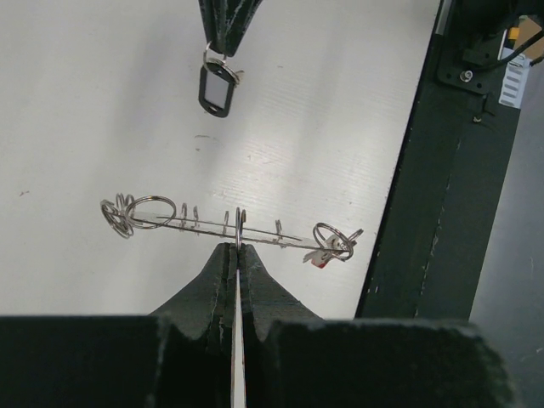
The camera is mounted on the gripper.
- Range to the point at column 72, row 290?
(A) 86.2 cm
(B) 58.9 cm
(C) 40.2 cm
(D) 126.2 cm
- C
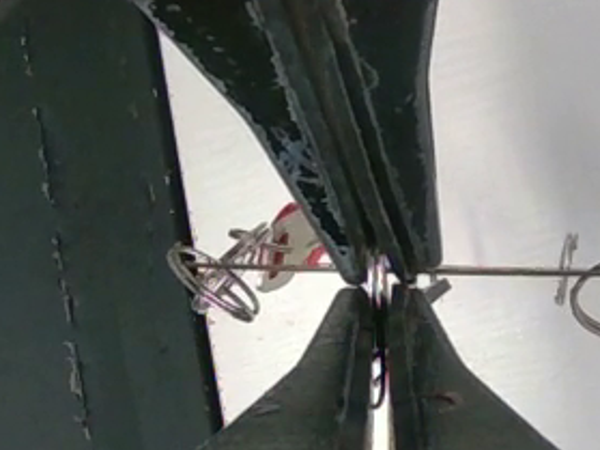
- Range to the point at column 78, row 433?
(A) 79.4 cm
(B) 23.5 cm
(C) 43.2 cm
(D) 12.8 cm
- C
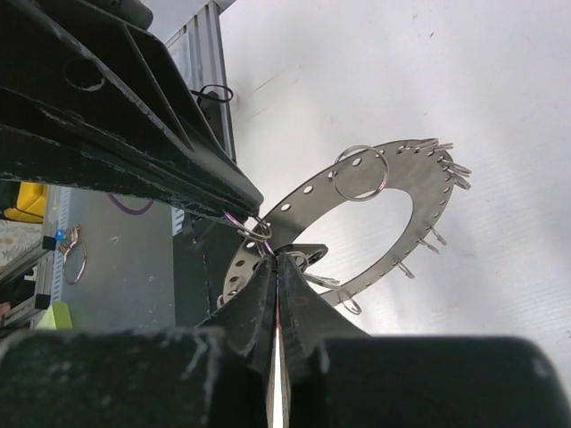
- Range to the point at column 561, row 262?
(A) 47.5 cm
(B) 27.3 cm
- B
